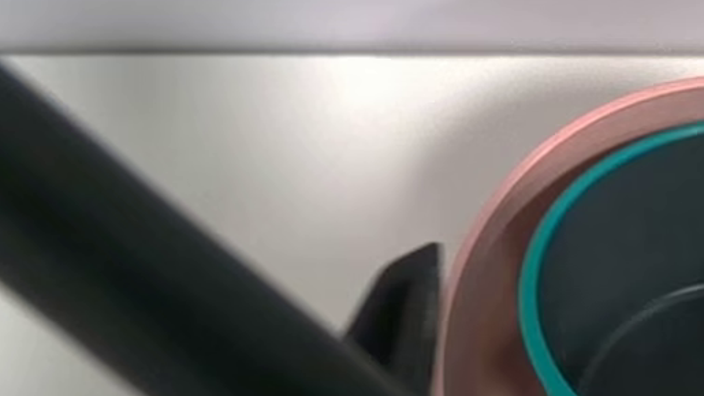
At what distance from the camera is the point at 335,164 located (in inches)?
12.73

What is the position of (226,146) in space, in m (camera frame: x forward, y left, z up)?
(0.337, 0.043, 0.018)

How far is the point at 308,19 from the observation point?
12.59 inches

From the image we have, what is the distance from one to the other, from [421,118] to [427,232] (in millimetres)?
43

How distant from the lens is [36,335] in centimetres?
33.2

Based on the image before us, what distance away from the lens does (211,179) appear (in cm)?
33.4

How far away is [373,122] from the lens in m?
0.325

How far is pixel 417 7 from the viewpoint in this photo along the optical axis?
0.996ft

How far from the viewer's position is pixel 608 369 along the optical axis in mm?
263

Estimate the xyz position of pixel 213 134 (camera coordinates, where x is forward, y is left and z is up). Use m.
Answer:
(0.340, 0.048, 0.022)

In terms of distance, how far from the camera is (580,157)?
0.769ft

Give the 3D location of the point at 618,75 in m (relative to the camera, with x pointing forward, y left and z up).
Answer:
(0.307, -0.095, 0.044)

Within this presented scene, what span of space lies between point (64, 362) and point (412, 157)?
14.0 centimetres

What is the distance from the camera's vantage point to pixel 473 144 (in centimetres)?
31.2
